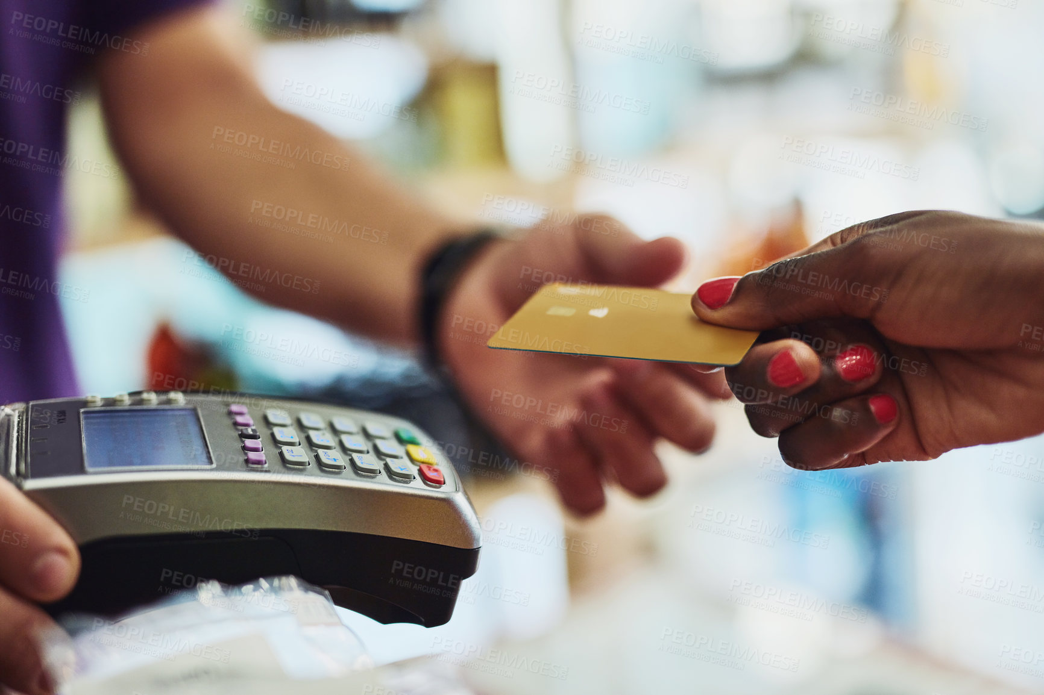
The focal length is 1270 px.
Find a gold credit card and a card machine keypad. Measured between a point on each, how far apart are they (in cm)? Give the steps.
Gold credit card: pixel (619, 326), depth ≈ 39.3 cm
Card machine keypad: pixel (328, 445), depth ≈ 40.0 cm
Offset in the image plane ≈ 9.9 cm
Depth offset = 40.0 - 39.3 = 0.7 cm
Distance = √(offset in the image plane² + depth offset²) = √(9.9² + 0.7²) = 9.9 cm
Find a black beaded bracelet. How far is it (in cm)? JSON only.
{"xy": [443, 285], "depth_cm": 55.6}
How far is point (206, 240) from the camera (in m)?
0.630
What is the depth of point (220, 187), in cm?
61.8
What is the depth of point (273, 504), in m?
0.369
